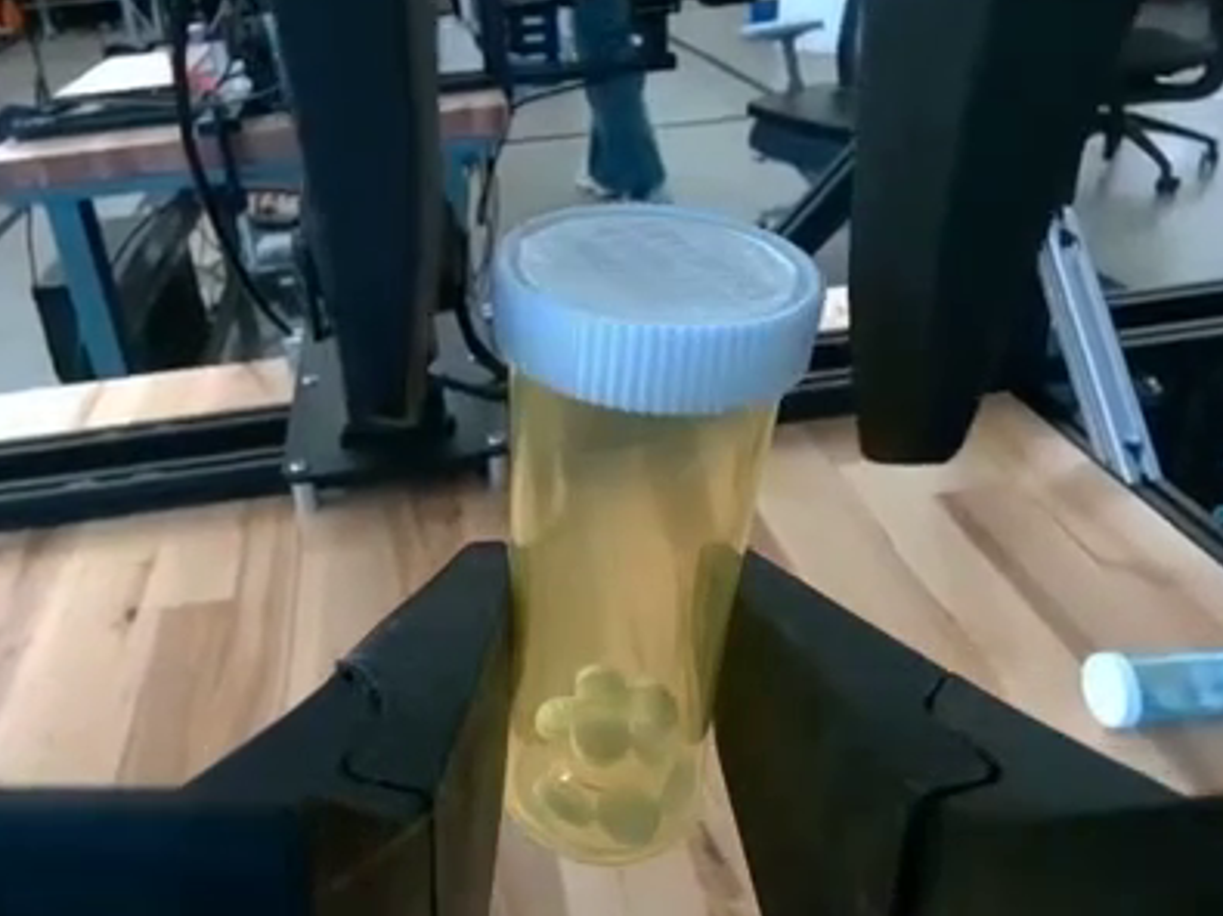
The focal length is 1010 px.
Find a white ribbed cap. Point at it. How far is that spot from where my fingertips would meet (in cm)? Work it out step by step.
Where the fingertips would meet: at (626, 596), depth ≈ 11.0 cm
White ribbed cap: at (654, 298), depth ≈ 7.7 cm
Forward = object depth - fingertip depth = 7.7 - 11.0 = -3.3 cm
Right of the fingertips ≈ -0.1 cm
Down from the fingertips ≈ -2.8 cm
Straight-line distance = √(forward² + right² + down²) = √((-3.3)² + (-0.1)² + (-2.8)²) = 4.3 cm
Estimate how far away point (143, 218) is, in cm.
189.2
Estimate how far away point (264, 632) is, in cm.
45.6
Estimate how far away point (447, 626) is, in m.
0.082
